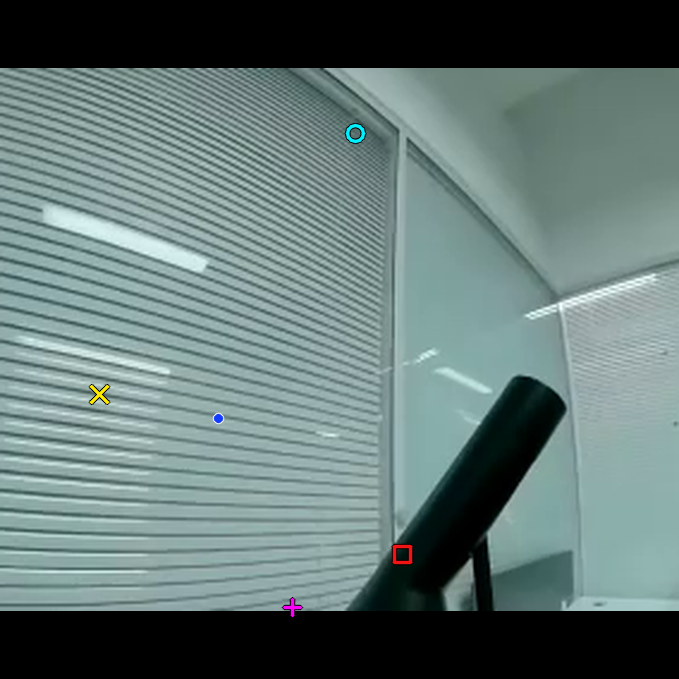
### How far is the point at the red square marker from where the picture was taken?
17.2cm

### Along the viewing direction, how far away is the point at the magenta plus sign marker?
47.8cm

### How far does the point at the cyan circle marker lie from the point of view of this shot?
105.2cm

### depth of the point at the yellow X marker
46.5cm

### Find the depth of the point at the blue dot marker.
55.1cm

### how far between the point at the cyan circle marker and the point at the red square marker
113.0cm

